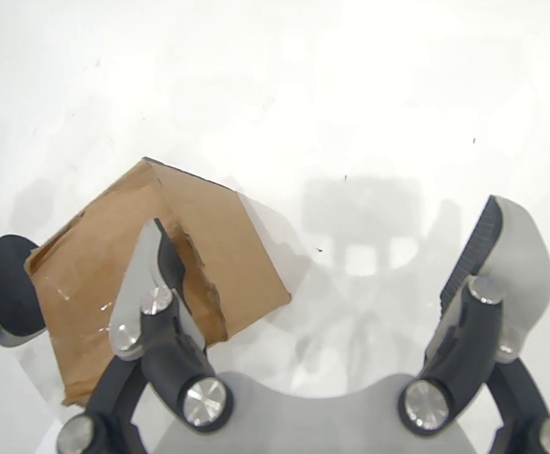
<question>What's the distance from my viewpoint to the spot at (x=2, y=173)?</question>
<answer>approx. 29.2 cm</answer>
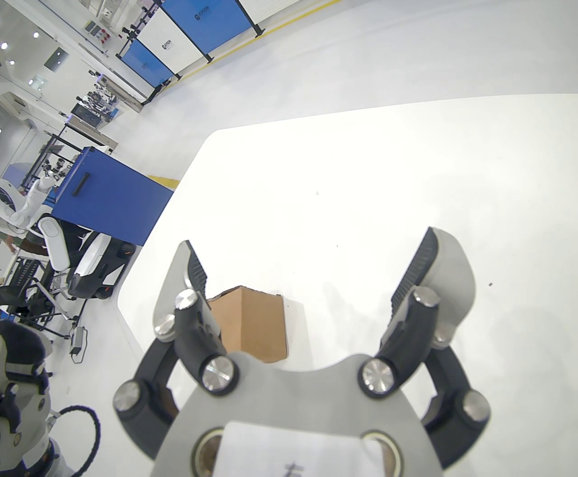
<question>What's the distance from my viewpoint to the spot at (x=474, y=401)?</question>
<answer>approx. 6.1 cm</answer>
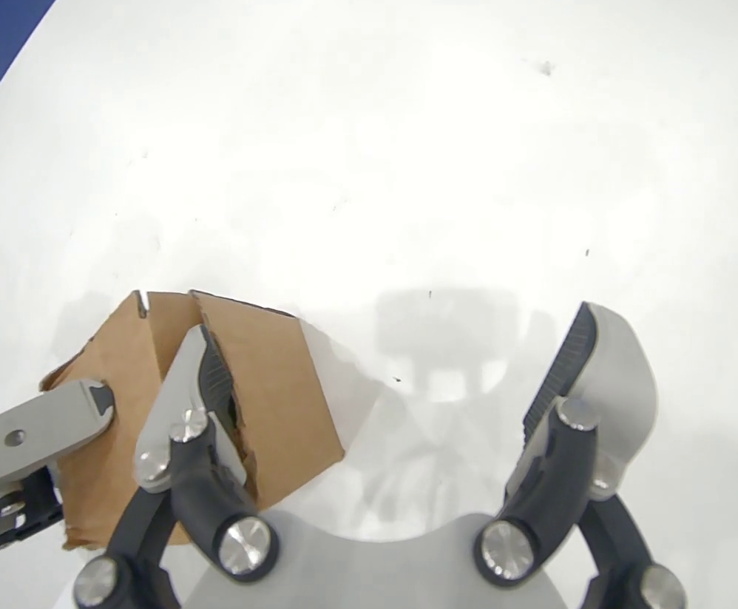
<question>What's the distance from my viewpoint to the spot at (x=345, y=506)?</question>
<answer>approx. 17.7 cm</answer>
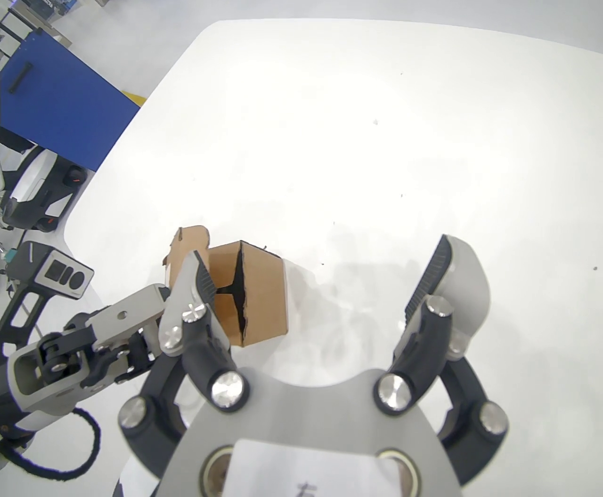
<question>What's the distance from my viewpoint to the spot at (x=539, y=79)?</question>
<answer>approx. 22.7 cm</answer>
